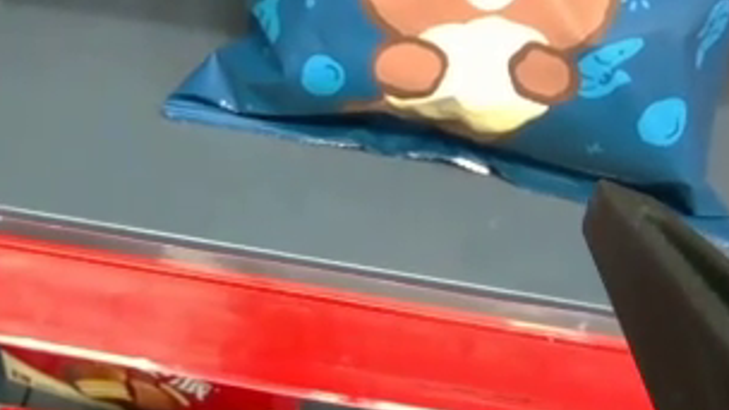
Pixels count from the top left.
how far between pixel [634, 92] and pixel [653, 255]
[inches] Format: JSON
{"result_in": 7.9}
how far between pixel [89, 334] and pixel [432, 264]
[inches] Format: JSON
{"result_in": 4.9}
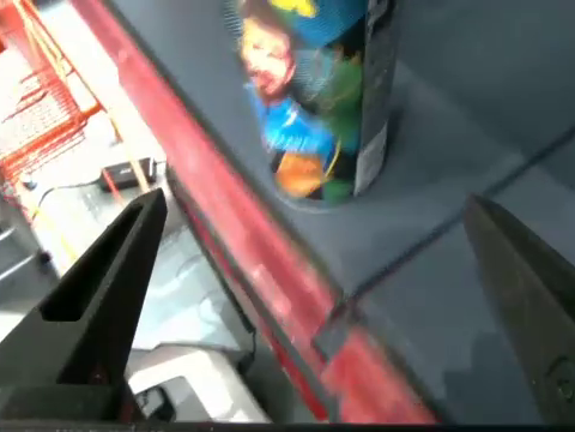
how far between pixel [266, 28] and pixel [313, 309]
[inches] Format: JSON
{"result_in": 5.6}
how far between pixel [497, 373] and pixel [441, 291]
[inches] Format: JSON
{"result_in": 1.7}
